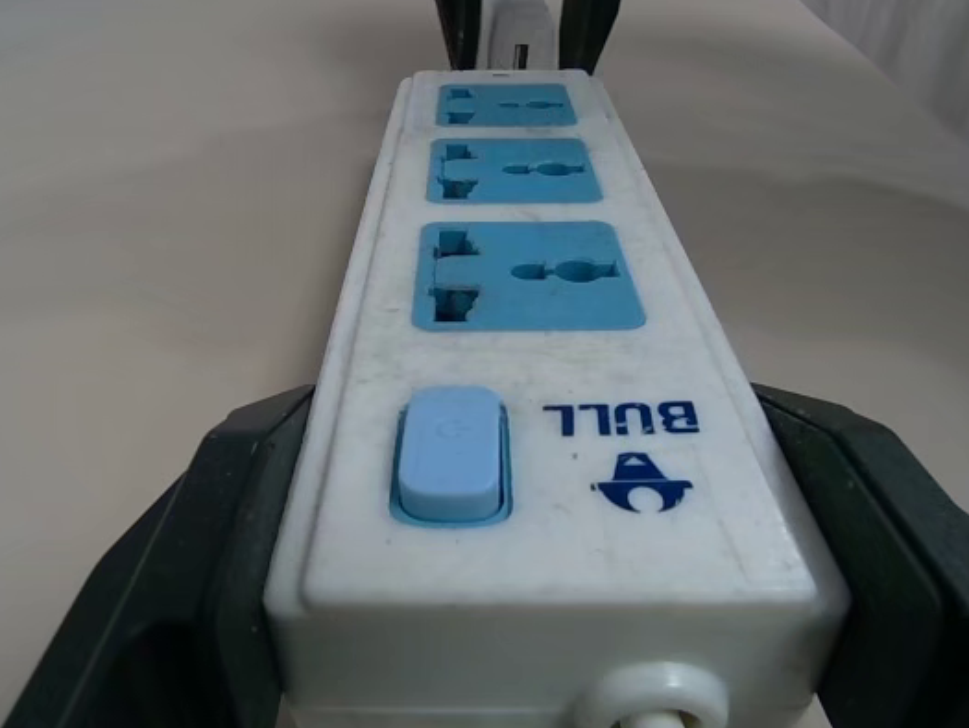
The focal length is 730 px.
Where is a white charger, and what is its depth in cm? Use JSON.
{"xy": [515, 24], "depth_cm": 23.8}
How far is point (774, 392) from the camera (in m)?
0.093
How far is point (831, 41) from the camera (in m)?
0.389
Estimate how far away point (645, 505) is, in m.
0.076
